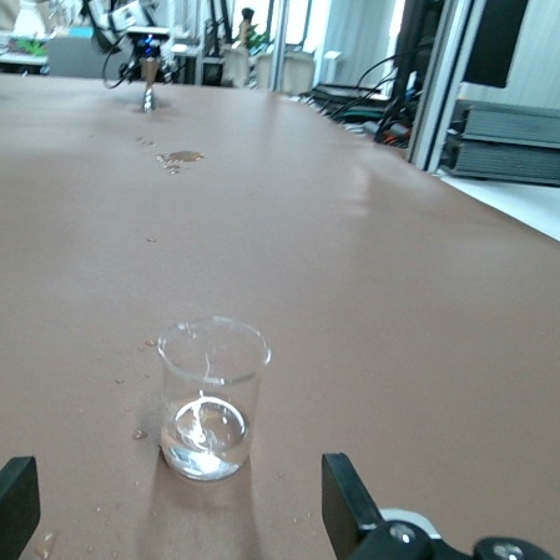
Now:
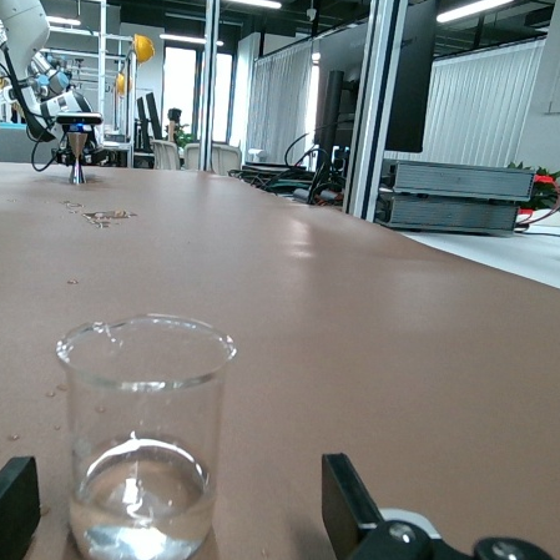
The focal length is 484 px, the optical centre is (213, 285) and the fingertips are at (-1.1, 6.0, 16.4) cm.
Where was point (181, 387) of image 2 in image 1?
[233, 383]
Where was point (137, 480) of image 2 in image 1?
[202, 422]
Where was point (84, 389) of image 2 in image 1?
[173, 373]
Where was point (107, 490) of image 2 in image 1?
[184, 428]
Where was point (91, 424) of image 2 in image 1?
[176, 391]
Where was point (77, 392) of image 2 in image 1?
[169, 374]
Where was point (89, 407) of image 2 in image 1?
[175, 382]
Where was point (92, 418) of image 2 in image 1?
[177, 387]
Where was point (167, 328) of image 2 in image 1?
[226, 330]
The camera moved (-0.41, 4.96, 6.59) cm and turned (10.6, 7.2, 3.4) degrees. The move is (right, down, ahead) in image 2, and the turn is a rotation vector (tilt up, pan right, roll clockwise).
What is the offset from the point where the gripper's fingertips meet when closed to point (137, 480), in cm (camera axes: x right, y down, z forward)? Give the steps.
Same point in image 1: (202, 422)
Lens distortion: small
With the camera's turn undone = (202, 422) rotated by (-10.6, -7.2, -3.4) degrees = (149, 530)
Parallax in y = 530 - 480 = 50 px
Pixels from centre = 530 - 285 = 245 px
Depth = (focal length × move down - pixels from centre × move ahead) / parallax = (484 × 4.96 - 245 × 6.59) / 50 = (2400.64 - 1614.55) / 50 = 786.09 / 50 = 15.7 cm
Right of the camera = (x - centre x) × depth / focal length = (137 - 213) × 15.7 / 484 = -2.5 cm
Down from the camera = (y - centre y) × depth / focal length = (480 - 285) × 15.7 / 484 = 6.3 cm
Offset = (right, down, depth) - fingertips = (-2.5, 6.3, 15.7) - (-1.1, 6.0, 16.4) = (-1.4, 0.3, -0.7) cm
Between the fingers? yes
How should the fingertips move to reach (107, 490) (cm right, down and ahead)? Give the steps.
Same point in image 1: (184, 428)
Lens distortion: small
With the camera's turn undone = (184, 428) rotated by (-10.6, -7.2, -3.4) degrees = (130, 539)
Parallax in y = 539 - 490 = 49 px
Pixels from centre = 539 - 285 = 254 px
Depth = (focal length × move down - pixels from centre × move ahead) / parallax = (484 × 4.96 - 254 × 6.59) / 49 = (2400.64 - 1673.86) / 49 = 726.78 / 49 = 14.8 cm
Right of the camera = (x - centre x) × depth / focal length = (107 - 213) × 14.8 / 484 = -3.2 cm
Down from the camera = (y - centre y) × depth / focal length = (490 - 285) × 14.8 / 484 = 6.3 cm
Offset = (right, down, depth) - fingertips = (-3.2, 6.3, 14.8) - (-1.1, 6.0, 16.4) = (-2.1, 0.3, -1.6) cm
Between the fingers? maybe
